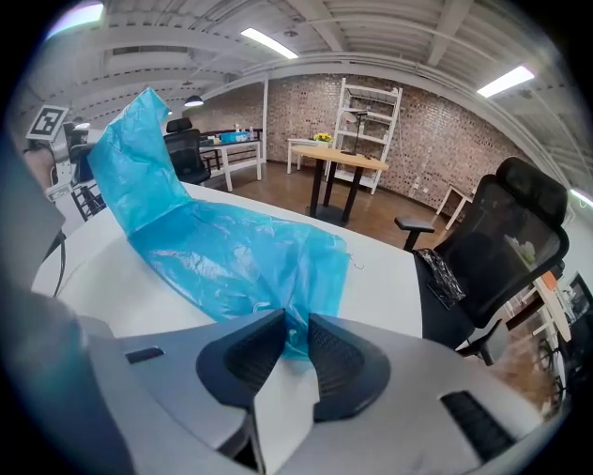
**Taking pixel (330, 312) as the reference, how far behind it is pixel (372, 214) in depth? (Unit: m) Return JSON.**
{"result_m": 1.79}

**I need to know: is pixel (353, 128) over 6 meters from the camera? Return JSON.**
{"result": false}

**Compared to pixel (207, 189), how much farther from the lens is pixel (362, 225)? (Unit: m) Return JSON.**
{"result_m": 1.34}

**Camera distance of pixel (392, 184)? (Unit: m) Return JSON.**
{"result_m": 2.71}

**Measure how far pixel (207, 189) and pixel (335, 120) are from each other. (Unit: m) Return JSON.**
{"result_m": 3.52}

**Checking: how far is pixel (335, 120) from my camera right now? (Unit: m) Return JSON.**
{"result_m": 2.58}

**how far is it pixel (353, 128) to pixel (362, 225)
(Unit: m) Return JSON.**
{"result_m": 2.38}

